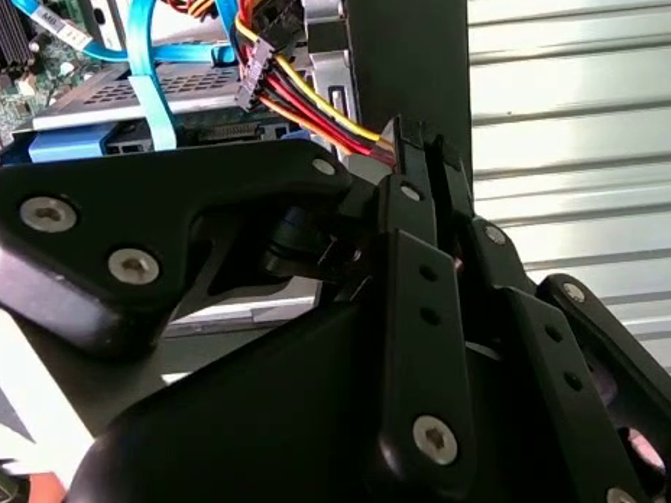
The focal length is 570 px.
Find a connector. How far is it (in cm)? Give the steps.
Position in the image: (262, 52)
Opposite edges: (243, 109), (267, 42)
Size in the image = √((267 - 243)² + (109 - 42)²) = 71 px
Actual size ≈ 2.1 cm
Depth = focal length × actual size / size in the image = 570 × 2.1 / 71 = 16.9 cm
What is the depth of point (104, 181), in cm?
8.2
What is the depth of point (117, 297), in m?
0.07
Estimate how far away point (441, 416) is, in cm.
6.9
